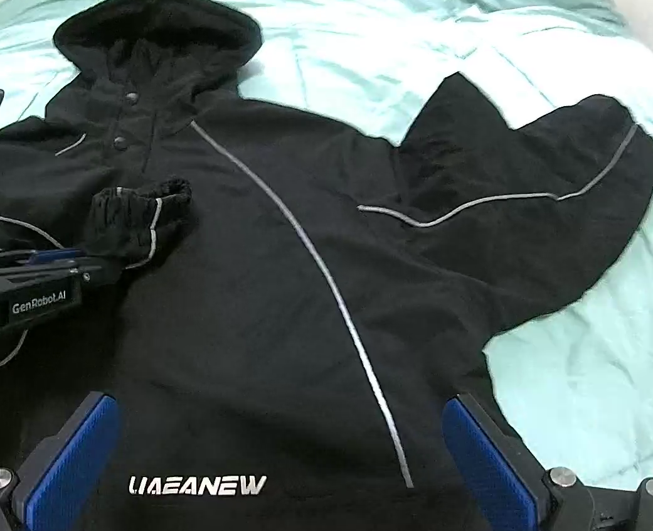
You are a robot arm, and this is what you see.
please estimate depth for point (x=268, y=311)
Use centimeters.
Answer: 25
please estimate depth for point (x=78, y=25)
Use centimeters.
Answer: 36
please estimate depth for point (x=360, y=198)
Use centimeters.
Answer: 33
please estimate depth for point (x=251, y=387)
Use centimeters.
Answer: 21
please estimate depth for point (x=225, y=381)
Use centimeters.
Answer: 21
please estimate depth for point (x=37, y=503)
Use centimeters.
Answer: 5
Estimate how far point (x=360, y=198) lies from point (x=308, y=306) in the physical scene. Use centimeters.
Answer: 12
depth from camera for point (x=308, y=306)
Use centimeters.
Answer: 25
